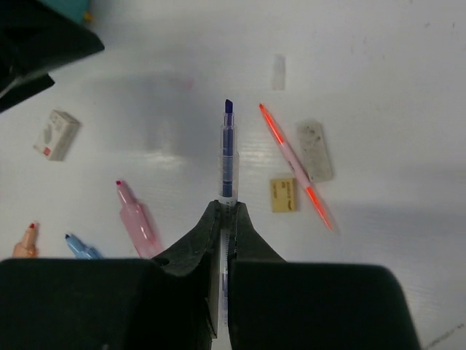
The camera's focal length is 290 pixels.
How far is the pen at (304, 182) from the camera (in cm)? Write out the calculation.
Actual size: about 13.9 cm
Opposite edges: (260, 104), (331, 230)
Size in pixels = sqrt((331 - 260)^2 + (230 - 104)^2) = 145 px
Depth = focal length * actual size / size in pixels = 290 * 13.9 / 145 = 27.8 cm
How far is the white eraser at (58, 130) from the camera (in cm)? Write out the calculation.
Actual size: about 5.8 cm
Opposite edges: (45, 157), (67, 113)
Size in pixels = sqrt((67 - 45)^2 + (157 - 113)^2) = 49 px
Depth = focal length * actual size / size in pixels = 290 * 5.8 / 49 = 34.3 cm
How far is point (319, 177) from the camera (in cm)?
26.2
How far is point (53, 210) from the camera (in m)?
0.355
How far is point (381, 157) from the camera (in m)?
0.258
